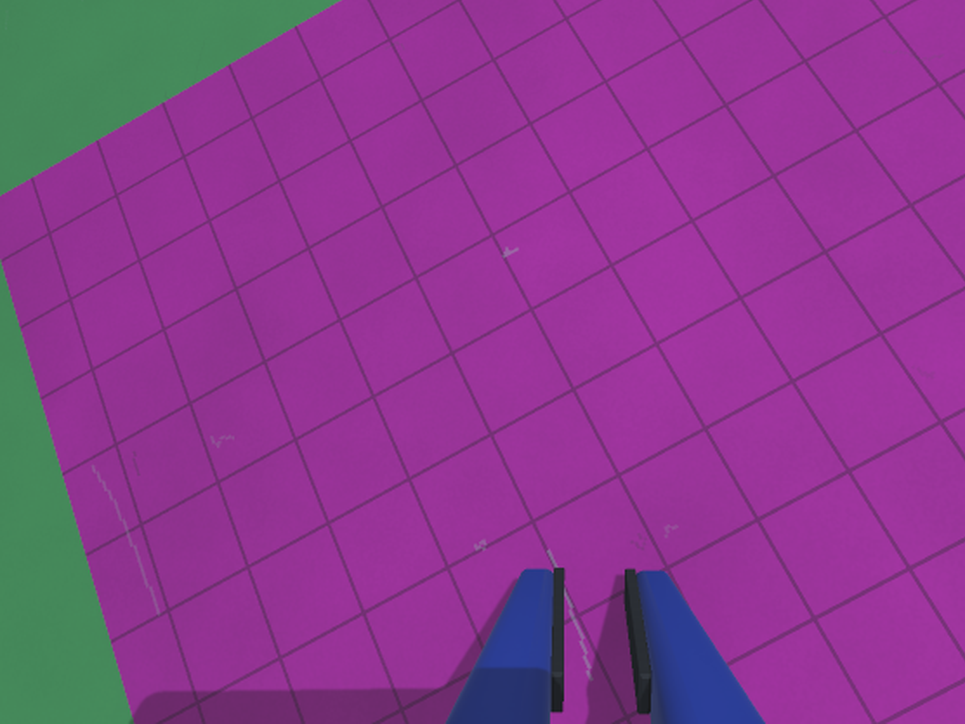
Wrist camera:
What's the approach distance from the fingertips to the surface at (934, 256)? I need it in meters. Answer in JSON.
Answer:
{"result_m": 0.022}
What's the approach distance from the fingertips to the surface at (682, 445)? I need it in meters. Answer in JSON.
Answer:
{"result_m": 0.013}
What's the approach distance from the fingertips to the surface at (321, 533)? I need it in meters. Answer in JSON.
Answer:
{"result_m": 0.015}
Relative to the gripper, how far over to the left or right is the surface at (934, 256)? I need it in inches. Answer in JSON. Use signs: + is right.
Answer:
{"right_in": 2.5}
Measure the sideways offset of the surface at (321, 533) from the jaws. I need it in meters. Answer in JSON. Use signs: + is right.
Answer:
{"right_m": -0.053}
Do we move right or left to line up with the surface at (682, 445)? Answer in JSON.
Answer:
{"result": "right"}
